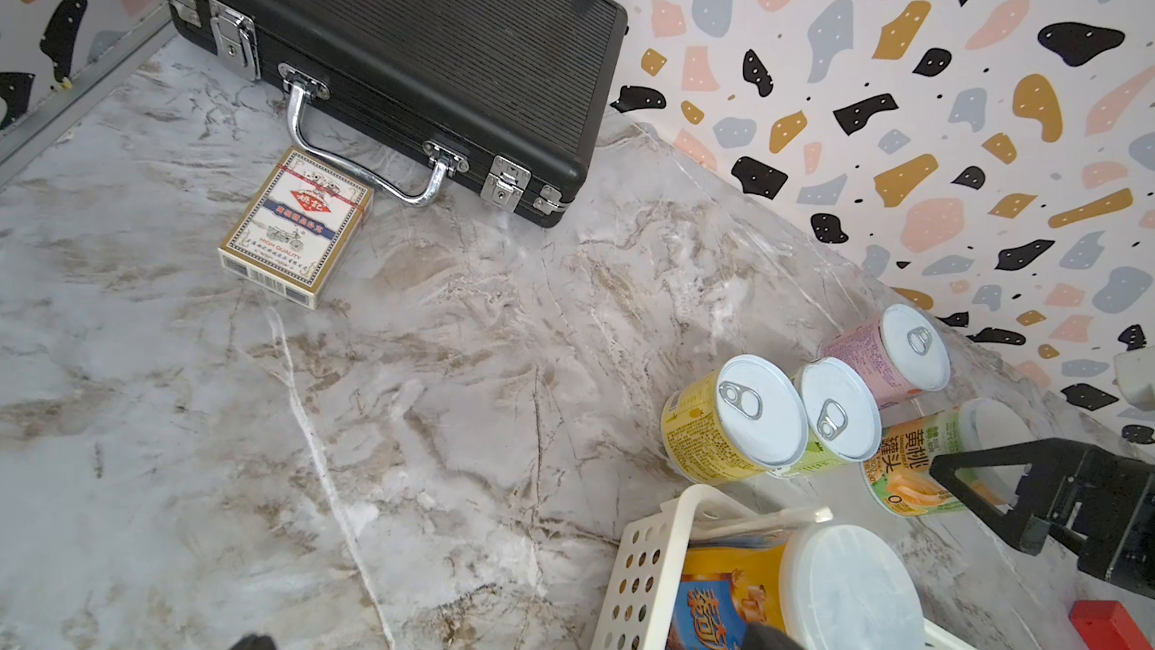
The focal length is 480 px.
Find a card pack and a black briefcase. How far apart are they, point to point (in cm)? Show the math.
Card pack: pixel (294, 228), depth ≈ 29.8 cm
Black briefcase: pixel (413, 48), depth ≈ 32.3 cm
Offset across the image ≈ 13.9 cm
Depth offset = 32.3 - 29.8 = 2.5 cm
Straight-line distance = √(offset across the image² + depth offset²) = √(13.9² + 2.5²) = 14.1 cm
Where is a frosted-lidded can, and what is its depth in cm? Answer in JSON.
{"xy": [909, 465], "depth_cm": 38.7}
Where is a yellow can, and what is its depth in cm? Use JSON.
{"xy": [734, 417], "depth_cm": 31.3}
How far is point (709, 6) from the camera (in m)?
0.411
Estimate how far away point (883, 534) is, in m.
0.406
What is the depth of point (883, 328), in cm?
39.9
